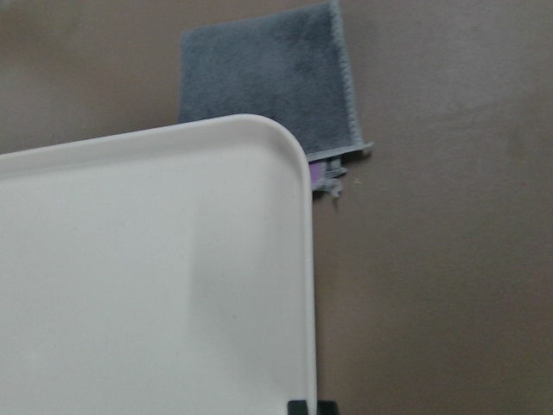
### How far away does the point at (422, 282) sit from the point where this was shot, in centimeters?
22.9

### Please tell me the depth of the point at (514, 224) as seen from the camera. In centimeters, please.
22.0

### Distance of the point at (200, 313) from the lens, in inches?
8.3

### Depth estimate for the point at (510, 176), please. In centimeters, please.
22.5

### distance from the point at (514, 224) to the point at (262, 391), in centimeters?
16.2

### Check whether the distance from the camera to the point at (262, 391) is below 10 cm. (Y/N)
N

